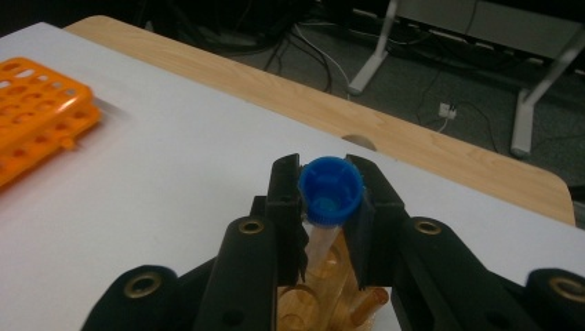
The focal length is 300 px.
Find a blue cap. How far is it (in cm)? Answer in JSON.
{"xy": [330, 181], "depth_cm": 9.1}
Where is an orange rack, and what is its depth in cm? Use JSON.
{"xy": [50, 112], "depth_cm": 29.4}
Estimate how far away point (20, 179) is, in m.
0.297
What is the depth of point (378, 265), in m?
0.078
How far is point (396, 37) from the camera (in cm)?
178.2
